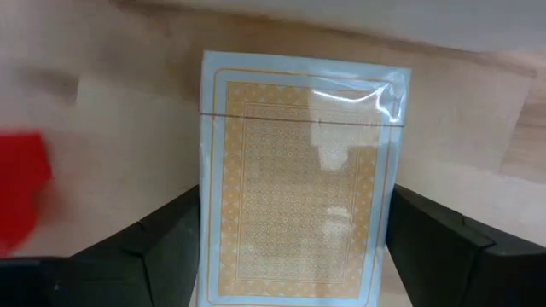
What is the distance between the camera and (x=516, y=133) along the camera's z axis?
11.5 cm

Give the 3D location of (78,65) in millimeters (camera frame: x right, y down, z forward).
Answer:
(-71, -32, 100)

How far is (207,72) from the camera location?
0.084m

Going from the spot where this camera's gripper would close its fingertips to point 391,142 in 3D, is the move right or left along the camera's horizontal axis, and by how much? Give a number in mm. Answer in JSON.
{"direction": "right", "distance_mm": 29}

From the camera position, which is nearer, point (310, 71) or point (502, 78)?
point (310, 71)

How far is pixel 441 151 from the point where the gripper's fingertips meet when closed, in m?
0.063

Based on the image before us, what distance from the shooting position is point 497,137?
0.114 metres

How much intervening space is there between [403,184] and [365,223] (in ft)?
0.108

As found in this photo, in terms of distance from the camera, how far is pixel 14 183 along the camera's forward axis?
88 mm

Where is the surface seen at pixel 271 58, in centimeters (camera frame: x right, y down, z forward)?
(0.0, -2.9, 8.4)

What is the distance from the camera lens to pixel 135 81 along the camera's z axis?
0.102m

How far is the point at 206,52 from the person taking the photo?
83mm

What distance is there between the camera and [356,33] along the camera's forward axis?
0.336ft

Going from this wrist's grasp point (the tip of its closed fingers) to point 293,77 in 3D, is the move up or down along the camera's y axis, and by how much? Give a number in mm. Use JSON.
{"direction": "up", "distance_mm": 42}

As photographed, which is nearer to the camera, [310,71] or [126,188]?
[310,71]

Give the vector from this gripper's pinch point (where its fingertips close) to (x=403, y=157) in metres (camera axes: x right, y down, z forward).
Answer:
(0.044, -0.016, 0.004)

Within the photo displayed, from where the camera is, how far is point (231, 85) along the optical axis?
85 millimetres

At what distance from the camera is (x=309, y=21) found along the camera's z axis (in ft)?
0.330

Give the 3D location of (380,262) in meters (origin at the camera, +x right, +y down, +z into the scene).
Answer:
(0.039, 0.039, 0.097)

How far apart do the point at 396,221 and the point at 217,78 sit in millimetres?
73

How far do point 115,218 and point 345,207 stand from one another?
9.0 centimetres

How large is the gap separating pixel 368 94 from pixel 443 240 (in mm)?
46

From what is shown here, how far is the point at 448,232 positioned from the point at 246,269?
2.45 inches

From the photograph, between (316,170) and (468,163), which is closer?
(316,170)
